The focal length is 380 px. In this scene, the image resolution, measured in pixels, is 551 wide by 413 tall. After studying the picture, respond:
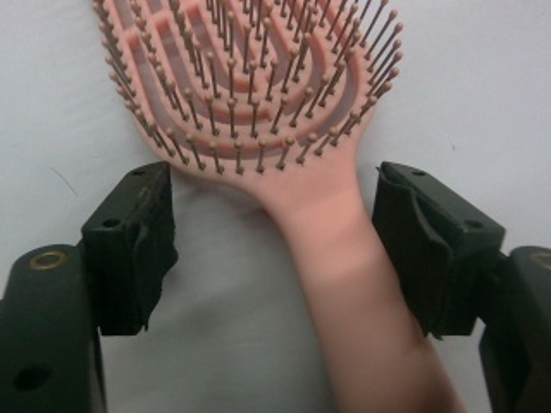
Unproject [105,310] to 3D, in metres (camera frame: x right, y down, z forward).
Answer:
(-0.032, 0.020, 0.068)

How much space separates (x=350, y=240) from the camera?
0.087 m

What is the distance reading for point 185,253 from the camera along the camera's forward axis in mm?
104

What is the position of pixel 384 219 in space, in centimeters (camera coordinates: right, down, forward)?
(2.6, 0.3, 9.1)

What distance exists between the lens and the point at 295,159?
9.9 centimetres

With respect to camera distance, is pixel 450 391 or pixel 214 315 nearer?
pixel 450 391

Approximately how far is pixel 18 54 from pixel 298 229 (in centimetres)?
10.6

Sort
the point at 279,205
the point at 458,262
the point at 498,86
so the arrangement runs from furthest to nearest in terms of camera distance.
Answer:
the point at 498,86
the point at 279,205
the point at 458,262

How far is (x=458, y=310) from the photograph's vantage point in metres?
0.073

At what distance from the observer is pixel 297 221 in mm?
90

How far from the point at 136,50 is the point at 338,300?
8.1 centimetres

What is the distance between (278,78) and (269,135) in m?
0.017

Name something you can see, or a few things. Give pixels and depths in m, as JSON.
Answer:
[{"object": "handle", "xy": [352, 284], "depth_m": 0.083}]

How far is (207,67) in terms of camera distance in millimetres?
101

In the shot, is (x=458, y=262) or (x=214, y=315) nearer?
(x=458, y=262)

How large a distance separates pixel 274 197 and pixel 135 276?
4.2 centimetres

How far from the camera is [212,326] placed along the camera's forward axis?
10.0cm

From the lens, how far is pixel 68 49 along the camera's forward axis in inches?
4.51
